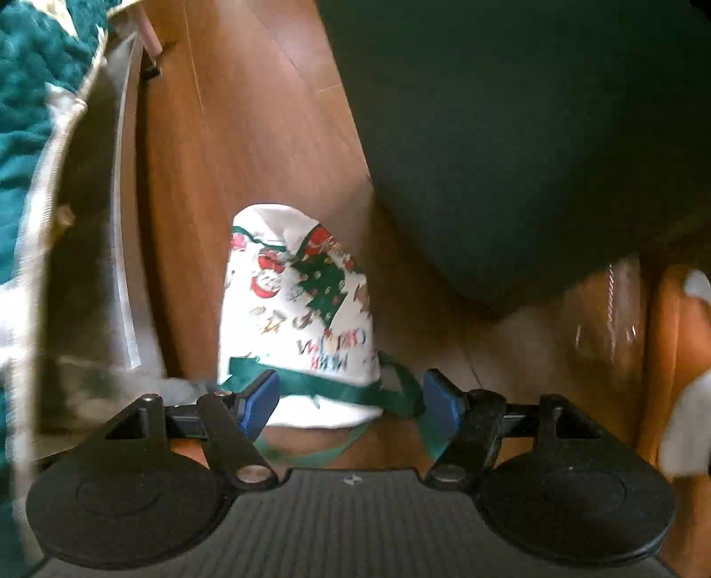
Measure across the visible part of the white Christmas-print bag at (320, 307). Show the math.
Real size ≈ 14.9 cm
Opposite edges: (320, 224), (320, 427)
Size in pixels = 427 − 224 = 203 px
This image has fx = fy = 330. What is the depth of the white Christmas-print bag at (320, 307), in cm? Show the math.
Distance from the camera = focal length × real size / size in pixels = 330 × 14.9 / 203 = 24.2 cm
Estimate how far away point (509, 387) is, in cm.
25.0
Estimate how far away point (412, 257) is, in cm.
28.7
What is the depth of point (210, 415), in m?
0.08
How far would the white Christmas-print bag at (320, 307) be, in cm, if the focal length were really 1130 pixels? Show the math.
Distance from the camera = focal length × real size / size in pixels = 1130 × 14.9 / 203 = 82.9 cm
